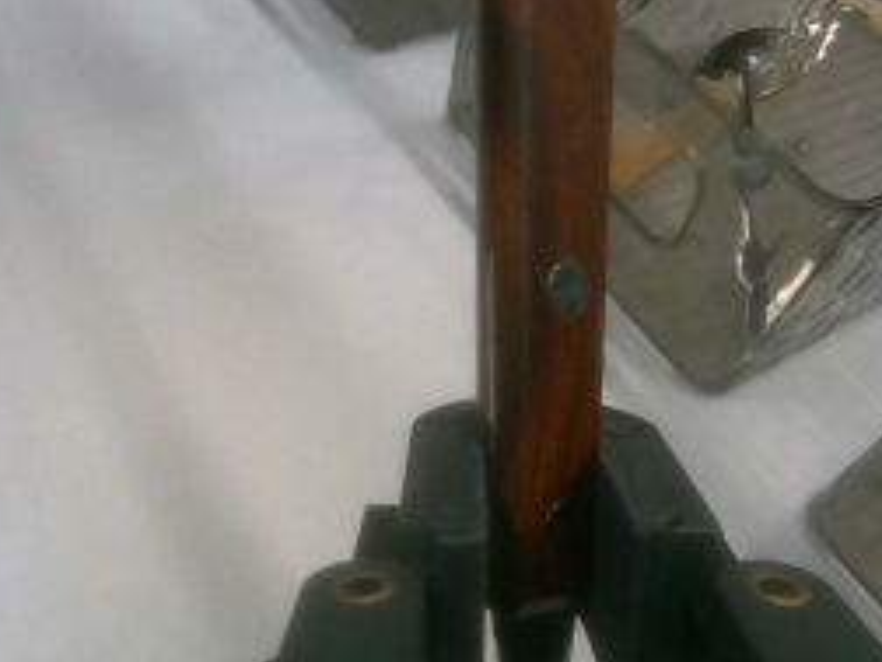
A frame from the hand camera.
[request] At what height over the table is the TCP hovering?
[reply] The tips are 8.2cm up.
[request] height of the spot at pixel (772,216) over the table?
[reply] Its height is 6.5cm.
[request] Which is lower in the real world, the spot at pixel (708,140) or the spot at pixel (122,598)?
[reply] The spot at pixel (122,598) is lower.
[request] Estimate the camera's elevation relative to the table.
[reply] It's 17.6cm up.
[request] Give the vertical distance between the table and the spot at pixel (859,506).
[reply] Its height is 2.0cm.
